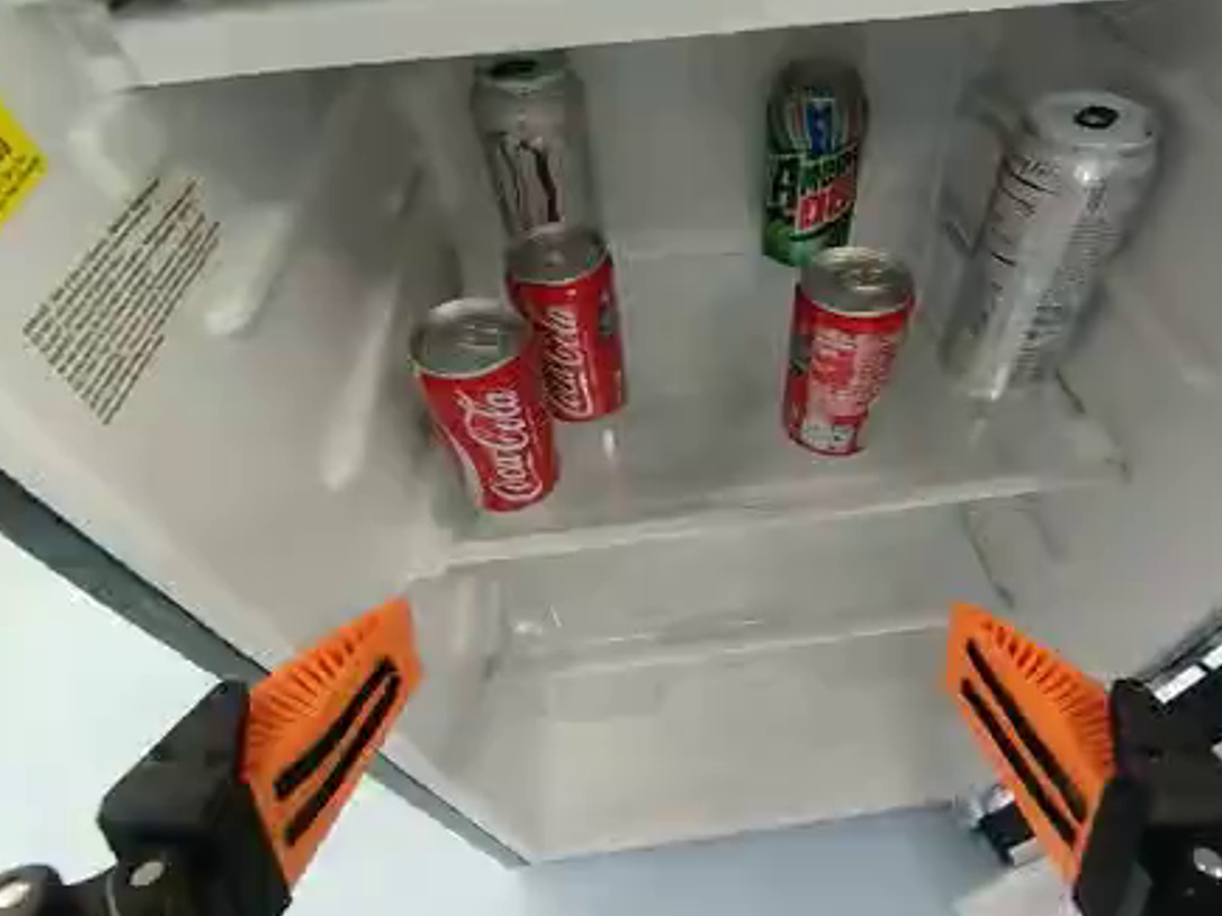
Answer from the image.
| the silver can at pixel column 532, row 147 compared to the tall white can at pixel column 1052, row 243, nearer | the tall white can |
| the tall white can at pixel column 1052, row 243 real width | 6.2 centimeters |
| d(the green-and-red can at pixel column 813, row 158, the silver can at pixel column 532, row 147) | 17.7 centimeters |
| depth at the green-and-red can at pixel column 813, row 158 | 42.9 centimeters |
